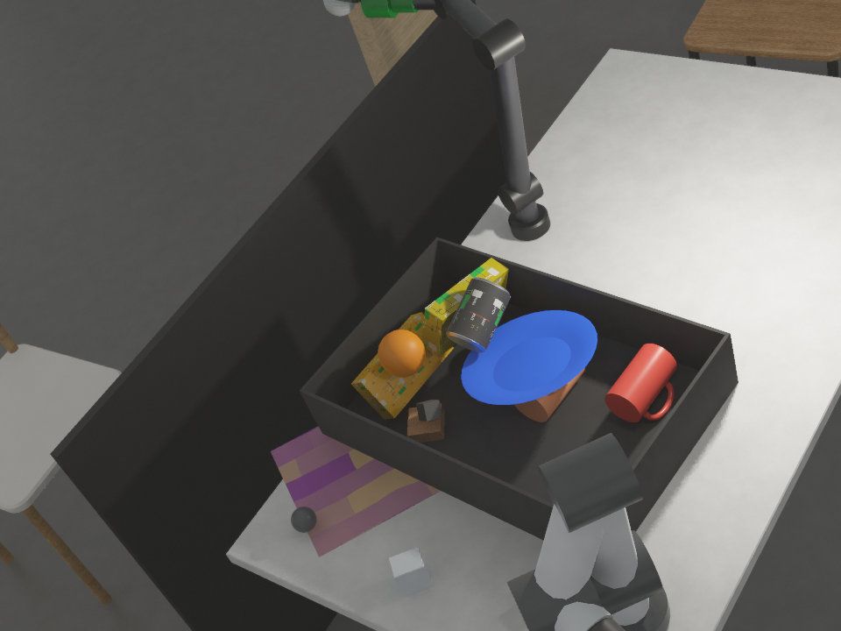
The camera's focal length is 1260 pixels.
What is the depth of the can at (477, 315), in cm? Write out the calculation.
Actual span: about 11.9 cm
Edges: (463, 347), (493, 282)
Span in the image = sqrt((493 - 463)^2 + (347 - 282)^2) = 72 px
Depth = focal length * actual span / span in the image = 1260 * 11.9 / 72 = 208.2 cm
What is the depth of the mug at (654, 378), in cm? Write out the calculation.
Actual span: about 12.7 cm
Edges: (624, 419), (671, 356)
Span in the image = sqrt((671 - 624)^2 + (419 - 356)^2) = 79 px
Depth = focal length * actual span / span in the image = 1260 * 12.7 / 79 = 202.6 cm
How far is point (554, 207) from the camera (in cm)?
246.3
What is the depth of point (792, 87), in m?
2.508
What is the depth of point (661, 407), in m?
2.049
